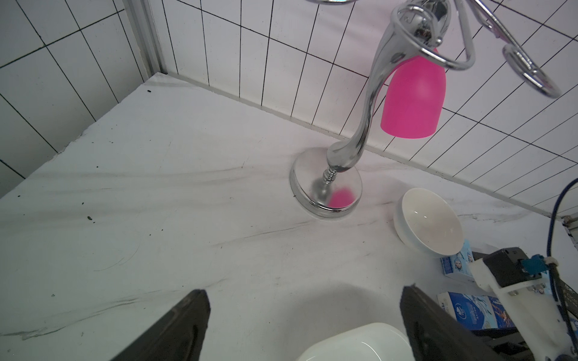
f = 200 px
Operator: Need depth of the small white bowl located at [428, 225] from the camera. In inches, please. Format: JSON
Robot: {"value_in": 15.4}
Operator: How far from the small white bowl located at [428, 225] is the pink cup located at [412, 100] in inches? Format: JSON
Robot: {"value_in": 9.4}
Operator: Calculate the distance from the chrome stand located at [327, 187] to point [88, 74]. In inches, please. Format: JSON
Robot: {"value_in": 17.9}
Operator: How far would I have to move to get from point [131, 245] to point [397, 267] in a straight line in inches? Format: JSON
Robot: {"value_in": 16.1}
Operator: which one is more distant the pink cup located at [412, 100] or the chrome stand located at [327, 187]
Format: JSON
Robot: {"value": "chrome stand"}
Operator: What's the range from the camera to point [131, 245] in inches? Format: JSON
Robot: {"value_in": 10.6}
